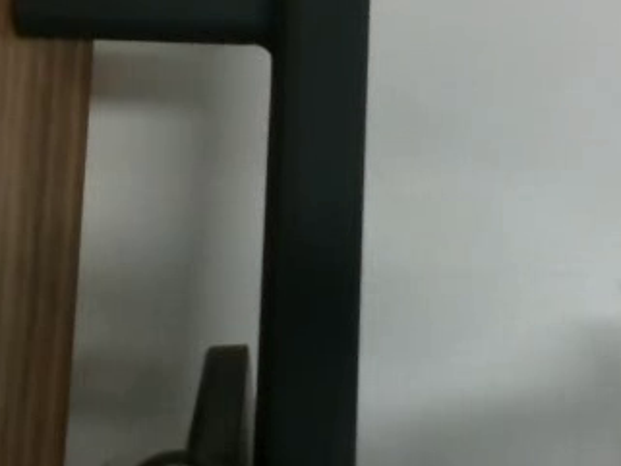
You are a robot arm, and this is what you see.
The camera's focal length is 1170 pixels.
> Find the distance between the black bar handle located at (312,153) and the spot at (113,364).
8.9cm
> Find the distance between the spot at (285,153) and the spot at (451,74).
8.3cm
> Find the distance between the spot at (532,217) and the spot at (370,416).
5.2cm
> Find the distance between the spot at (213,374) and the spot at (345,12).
5.7cm
